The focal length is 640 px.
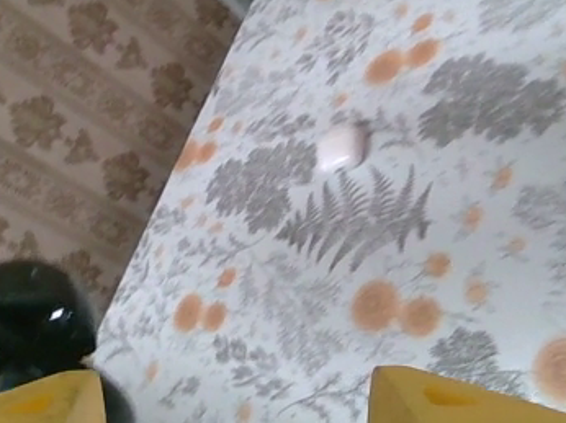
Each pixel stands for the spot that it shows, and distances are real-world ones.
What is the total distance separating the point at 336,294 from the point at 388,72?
0.725 feet

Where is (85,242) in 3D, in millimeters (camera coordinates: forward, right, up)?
(793, -248, -39)

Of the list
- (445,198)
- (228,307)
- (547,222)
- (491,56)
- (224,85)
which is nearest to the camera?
(547,222)

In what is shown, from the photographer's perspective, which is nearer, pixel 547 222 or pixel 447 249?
pixel 547 222

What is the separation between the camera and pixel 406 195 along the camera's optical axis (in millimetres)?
524

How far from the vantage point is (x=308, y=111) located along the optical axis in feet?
2.160

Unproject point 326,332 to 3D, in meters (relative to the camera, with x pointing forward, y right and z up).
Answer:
(0.515, 0.033, -0.094)

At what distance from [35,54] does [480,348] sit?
58.2cm

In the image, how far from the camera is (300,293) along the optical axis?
1.813 ft

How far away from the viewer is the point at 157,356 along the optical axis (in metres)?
0.638

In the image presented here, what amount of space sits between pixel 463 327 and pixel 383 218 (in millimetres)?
118

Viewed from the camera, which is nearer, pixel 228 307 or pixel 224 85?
pixel 228 307

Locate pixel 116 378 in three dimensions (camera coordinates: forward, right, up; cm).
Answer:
(66.6, -17.2, -17.2)

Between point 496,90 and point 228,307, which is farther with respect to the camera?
point 228,307

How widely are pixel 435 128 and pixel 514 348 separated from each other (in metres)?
0.196

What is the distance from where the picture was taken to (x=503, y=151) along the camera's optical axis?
48.3 cm

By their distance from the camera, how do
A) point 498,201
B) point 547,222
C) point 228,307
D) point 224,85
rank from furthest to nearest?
point 224,85, point 228,307, point 498,201, point 547,222

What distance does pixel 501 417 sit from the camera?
0.255 feet

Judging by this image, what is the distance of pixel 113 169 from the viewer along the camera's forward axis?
809mm

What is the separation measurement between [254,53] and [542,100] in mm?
396

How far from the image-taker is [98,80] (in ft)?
2.571

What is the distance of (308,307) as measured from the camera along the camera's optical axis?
54.0 centimetres

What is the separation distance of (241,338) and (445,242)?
20.2 cm
